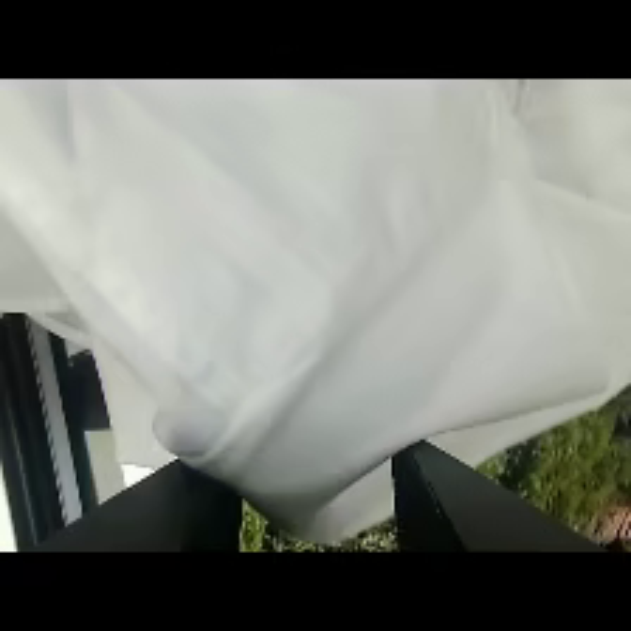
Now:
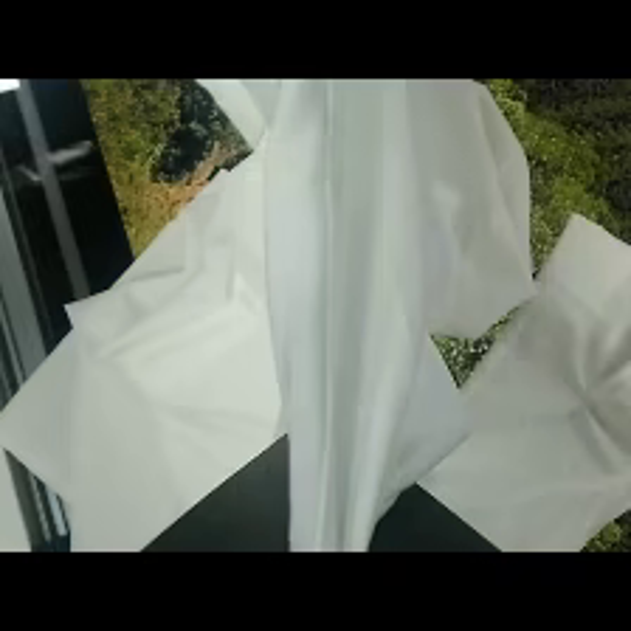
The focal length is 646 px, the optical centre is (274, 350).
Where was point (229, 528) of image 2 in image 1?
on the gripper
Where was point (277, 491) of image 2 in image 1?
on the gripper
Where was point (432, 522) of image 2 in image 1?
on the gripper
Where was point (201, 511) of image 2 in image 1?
on the gripper
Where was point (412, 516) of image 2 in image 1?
on the gripper
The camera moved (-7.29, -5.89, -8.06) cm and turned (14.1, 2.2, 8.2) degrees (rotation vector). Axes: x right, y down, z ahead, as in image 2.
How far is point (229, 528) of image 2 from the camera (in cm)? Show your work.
In image 1: it moves with the camera, so can't triangulate
Depth by eye: about 10.9 cm
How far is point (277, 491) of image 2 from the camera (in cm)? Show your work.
In image 1: it moves with the camera, so can't triangulate
Depth by eye: about 12.6 cm
